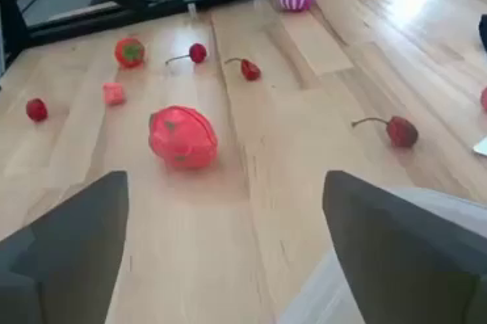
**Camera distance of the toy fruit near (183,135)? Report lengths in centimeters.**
Estimated at 33.7 centimeters.

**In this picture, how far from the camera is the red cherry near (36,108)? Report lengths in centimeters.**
48.9 centimeters.

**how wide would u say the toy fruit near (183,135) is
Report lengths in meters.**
0.055 meters or so.

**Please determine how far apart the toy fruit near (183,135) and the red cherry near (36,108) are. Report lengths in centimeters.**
~23.1 centimeters

